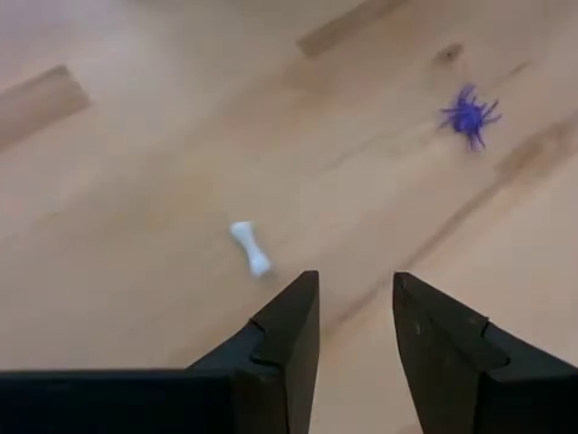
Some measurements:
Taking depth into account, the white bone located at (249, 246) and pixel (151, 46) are 4.1 inches apart.
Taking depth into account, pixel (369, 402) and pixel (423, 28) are 7.4 inches apart.
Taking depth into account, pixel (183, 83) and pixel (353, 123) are 3.2 inches apart.
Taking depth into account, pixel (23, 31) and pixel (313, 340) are 7.6 inches apart.
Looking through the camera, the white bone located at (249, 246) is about 6.9 inches away.
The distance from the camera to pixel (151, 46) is 7.4 inches.
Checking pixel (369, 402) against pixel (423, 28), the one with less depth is pixel (369, 402).
